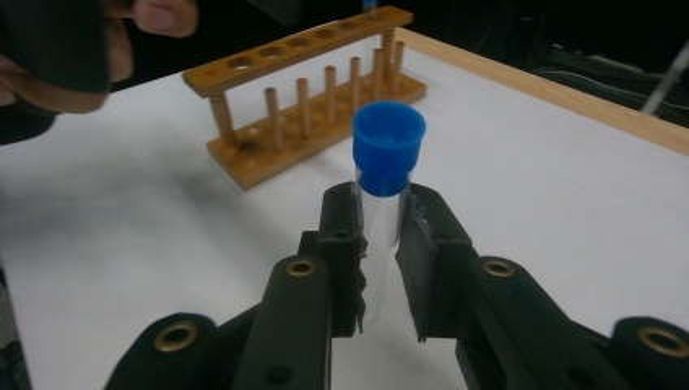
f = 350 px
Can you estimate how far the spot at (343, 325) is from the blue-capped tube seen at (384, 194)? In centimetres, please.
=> Around 3.3 cm.
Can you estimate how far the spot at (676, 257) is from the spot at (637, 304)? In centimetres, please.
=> Around 6.0 cm.
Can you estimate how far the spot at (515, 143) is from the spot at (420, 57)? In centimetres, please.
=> Around 20.7 cm.
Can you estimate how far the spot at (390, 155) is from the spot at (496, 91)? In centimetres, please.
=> Around 41.1 cm.
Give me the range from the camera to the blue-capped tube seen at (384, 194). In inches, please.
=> 2.9 in or so.
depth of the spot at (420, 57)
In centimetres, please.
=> Estimated at 48.5 cm.
